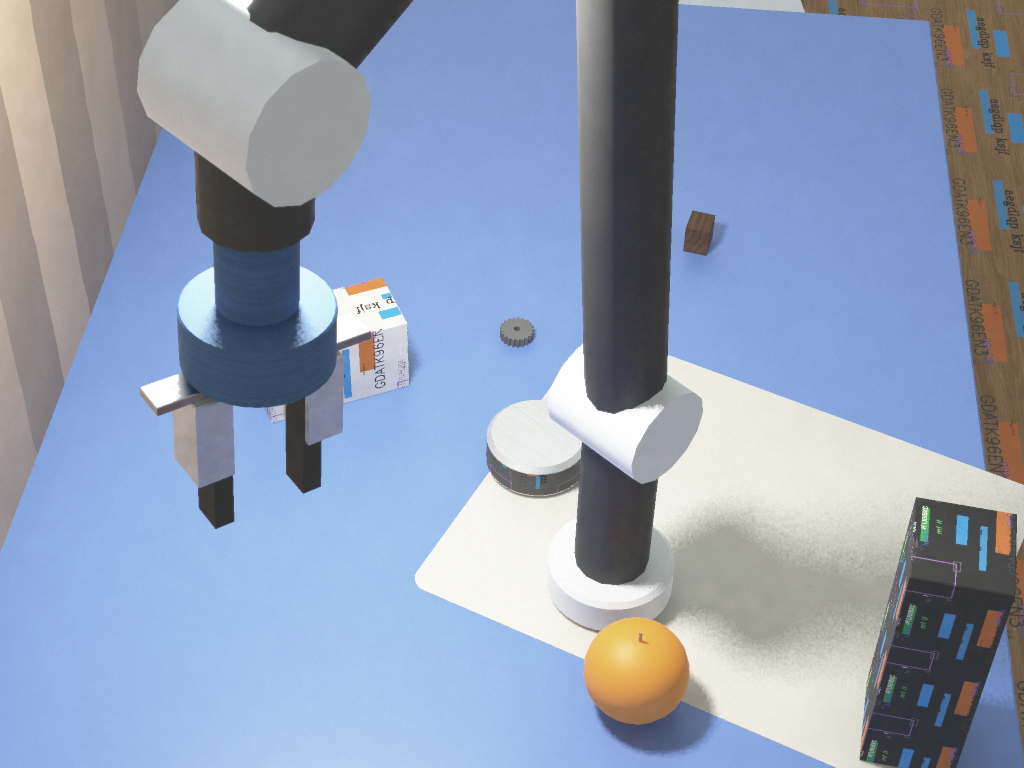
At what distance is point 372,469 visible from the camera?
4.968 feet

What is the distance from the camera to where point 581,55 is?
3.417 feet

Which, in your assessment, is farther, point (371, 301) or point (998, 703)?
point (371, 301)

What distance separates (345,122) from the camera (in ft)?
2.785

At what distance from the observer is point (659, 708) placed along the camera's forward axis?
1301mm

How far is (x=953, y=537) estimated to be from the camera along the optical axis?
47.08 inches

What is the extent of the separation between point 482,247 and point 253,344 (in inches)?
32.40

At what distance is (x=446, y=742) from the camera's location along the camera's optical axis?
1324 millimetres

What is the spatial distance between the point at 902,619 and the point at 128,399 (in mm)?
709

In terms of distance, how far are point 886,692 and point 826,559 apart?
0.209 m

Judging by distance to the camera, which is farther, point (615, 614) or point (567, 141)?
point (567, 141)

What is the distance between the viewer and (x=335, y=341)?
37.14 inches

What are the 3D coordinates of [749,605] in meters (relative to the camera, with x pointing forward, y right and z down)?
(1.419, 0.186, 0.174)

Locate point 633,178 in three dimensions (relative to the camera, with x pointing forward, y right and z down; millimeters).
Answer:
(1089, 73, -124)

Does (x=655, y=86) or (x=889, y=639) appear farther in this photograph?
(x=889, y=639)

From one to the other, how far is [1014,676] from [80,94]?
1.416 meters

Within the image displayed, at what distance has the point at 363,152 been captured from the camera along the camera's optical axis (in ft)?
5.969
